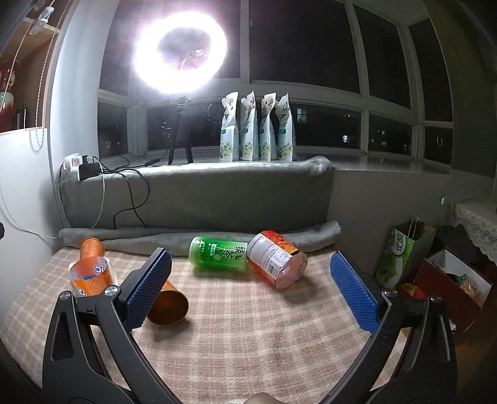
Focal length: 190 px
Give the depth of the orange-labelled jar at (x=275, y=259) relative to the camera. In mm, please. A rough figure will do. Digits only. -> 310
Give the depth of the paper bag at (x=394, y=258) relative to the camera. In mm, please. A rough figure will do. Digits only. -> 495
Give the depth of the copper cup at (x=169, y=306) relative to the camera. In mm, please. A rough figure will do. Digits only. -> 261
Give the depth of the green tea bottle at (x=219, y=256) relative to the camera. In mm, please. A rough figure will do. Digits only. -> 360
distance the green tea bottle at (x=219, y=256) and the copper cup at (x=169, y=306)
In mm, please. A rough figure will do. Digits only. -> 139
I'm curious how wide the green tea bottle at (x=219, y=256) is. In mm, please. A rough figure will do. Digits only. -> 64
